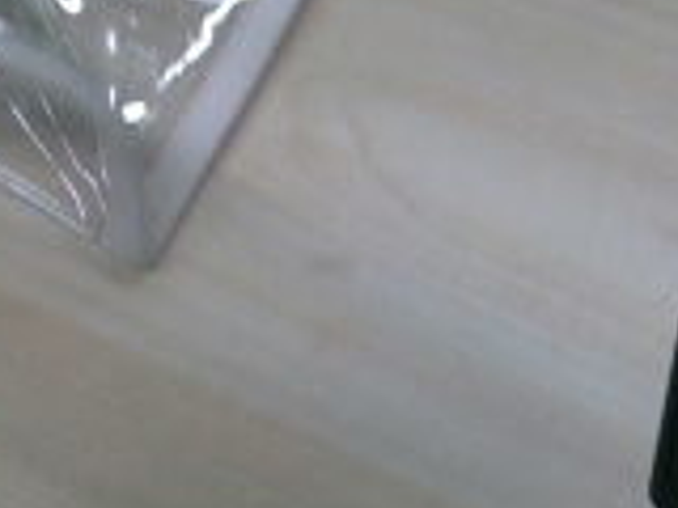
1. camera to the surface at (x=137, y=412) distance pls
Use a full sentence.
The camera is separated from the surface at (x=137, y=412) by 0.172 m.
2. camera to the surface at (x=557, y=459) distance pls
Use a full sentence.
The camera is separated from the surface at (x=557, y=459) by 0.180 m.
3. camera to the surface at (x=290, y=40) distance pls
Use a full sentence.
The camera is separated from the surface at (x=290, y=40) by 0.208 m.
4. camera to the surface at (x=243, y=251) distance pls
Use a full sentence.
The camera is separated from the surface at (x=243, y=251) by 0.187 m.
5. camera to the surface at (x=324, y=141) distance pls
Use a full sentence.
The camera is separated from the surface at (x=324, y=141) by 0.199 m.
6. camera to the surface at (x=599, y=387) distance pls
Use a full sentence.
The camera is separated from the surface at (x=599, y=387) by 0.186 m.
